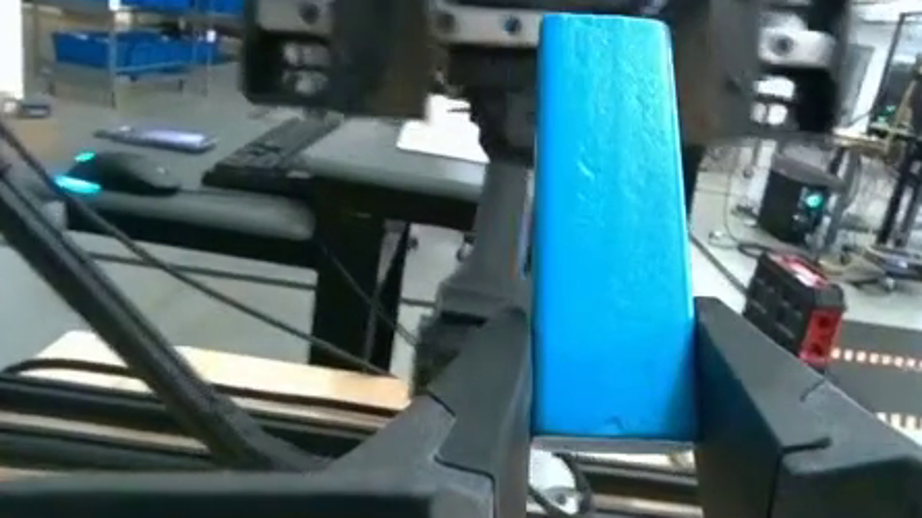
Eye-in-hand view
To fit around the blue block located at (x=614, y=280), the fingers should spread 2.4 centimeters.
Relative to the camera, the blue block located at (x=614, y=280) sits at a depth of 10.3 centimeters.
